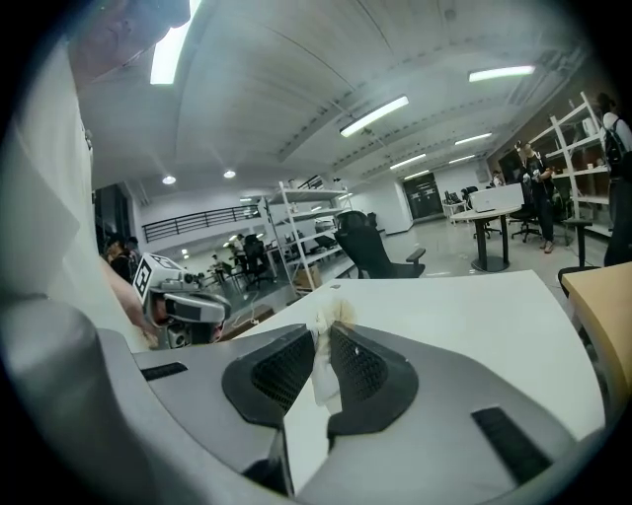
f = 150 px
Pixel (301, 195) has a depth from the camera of 2.79 metres.
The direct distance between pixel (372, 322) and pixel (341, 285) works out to 0.32 metres.
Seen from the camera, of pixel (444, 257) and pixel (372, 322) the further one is pixel (444, 257).
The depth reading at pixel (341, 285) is 0.66 metres.
